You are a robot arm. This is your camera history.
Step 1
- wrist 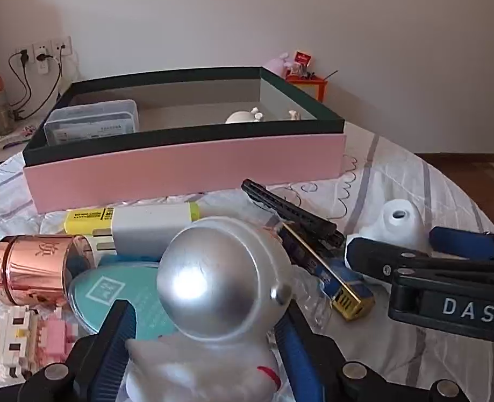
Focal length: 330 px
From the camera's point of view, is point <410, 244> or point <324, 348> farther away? Point <410, 244>.
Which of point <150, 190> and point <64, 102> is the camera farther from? Point <64, 102>.
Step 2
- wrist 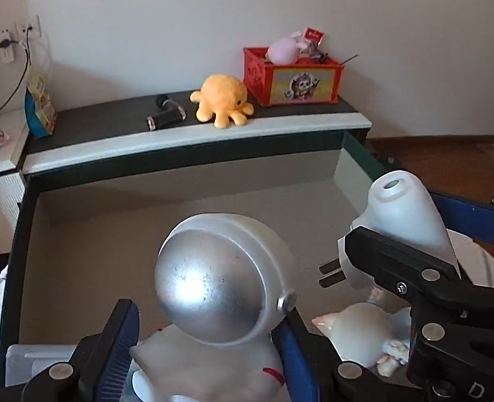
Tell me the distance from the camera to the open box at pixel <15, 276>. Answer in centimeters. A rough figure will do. 16cm.
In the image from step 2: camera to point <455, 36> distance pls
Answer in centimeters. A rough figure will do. 143cm.
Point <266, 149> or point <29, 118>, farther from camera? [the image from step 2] Point <29, 118>.
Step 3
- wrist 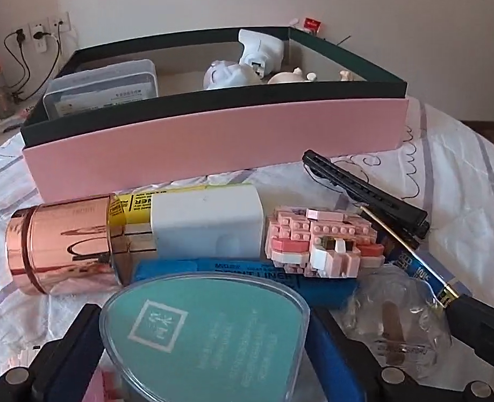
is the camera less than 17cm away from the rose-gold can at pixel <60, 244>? Yes.
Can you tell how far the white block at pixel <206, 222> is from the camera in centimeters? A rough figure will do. 14cm.
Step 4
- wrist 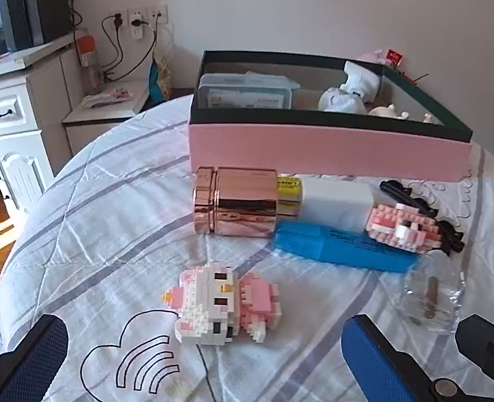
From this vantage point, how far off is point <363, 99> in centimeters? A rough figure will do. 42cm.
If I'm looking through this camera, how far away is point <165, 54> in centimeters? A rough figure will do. 130cm.
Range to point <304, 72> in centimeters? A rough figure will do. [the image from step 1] 142cm.
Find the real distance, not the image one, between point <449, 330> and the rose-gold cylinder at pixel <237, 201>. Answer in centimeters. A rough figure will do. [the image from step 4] 15cm.
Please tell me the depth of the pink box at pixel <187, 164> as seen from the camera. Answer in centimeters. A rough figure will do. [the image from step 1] 26cm.
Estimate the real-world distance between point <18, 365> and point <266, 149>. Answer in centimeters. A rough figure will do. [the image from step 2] 24cm.
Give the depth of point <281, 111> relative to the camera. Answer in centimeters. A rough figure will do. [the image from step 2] 111cm.
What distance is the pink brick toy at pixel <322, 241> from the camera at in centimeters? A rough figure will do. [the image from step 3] 13cm.
